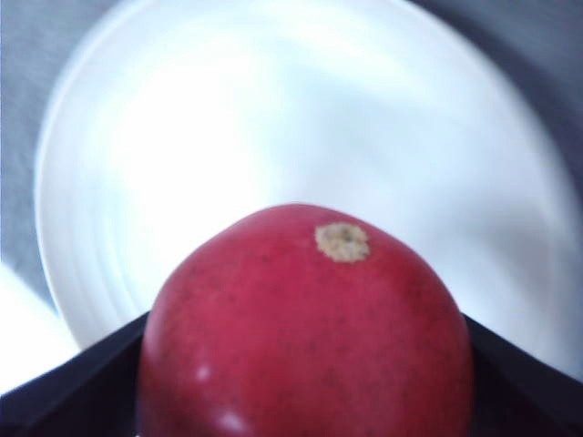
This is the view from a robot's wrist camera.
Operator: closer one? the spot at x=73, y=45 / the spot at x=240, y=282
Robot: the spot at x=240, y=282
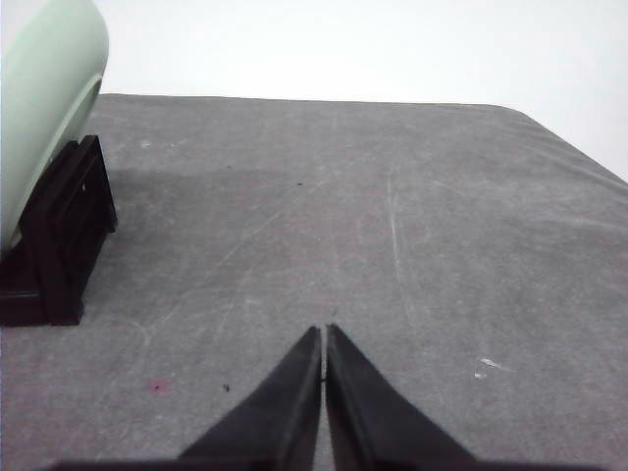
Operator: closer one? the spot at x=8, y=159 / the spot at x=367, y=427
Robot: the spot at x=367, y=427
